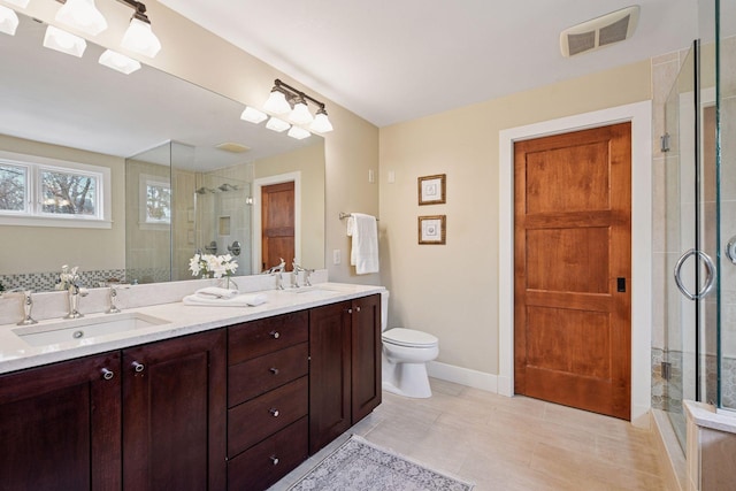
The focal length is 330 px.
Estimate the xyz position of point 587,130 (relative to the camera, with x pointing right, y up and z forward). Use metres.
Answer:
(1.53, 0.80, 2.30)

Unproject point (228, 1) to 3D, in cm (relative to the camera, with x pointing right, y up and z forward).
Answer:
(-68, 118, 160)

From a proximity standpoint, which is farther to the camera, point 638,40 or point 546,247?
point 546,247

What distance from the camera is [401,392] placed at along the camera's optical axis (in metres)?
2.57

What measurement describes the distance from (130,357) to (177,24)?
1606 mm

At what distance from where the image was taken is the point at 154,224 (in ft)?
5.30

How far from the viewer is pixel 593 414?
226 centimetres

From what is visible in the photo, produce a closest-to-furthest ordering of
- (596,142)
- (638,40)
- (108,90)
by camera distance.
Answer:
(108,90)
(638,40)
(596,142)

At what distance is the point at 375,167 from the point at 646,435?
2.77m

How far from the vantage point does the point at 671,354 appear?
6.50ft

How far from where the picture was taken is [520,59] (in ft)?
6.83

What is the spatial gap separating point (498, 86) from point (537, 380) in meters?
2.21

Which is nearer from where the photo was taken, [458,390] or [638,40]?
[638,40]

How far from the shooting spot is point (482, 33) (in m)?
1.84

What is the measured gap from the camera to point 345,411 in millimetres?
1939

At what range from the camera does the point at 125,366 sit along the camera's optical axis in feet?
3.41

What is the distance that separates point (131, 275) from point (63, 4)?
1135 millimetres

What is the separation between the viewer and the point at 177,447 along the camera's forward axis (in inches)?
45.8

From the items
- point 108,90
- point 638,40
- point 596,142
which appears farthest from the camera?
point 596,142

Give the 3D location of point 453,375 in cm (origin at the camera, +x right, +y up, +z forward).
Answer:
(73, -111, 280)

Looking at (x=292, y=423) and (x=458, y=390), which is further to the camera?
(x=458, y=390)

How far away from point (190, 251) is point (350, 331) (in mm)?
997

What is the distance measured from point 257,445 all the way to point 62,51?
182 cm
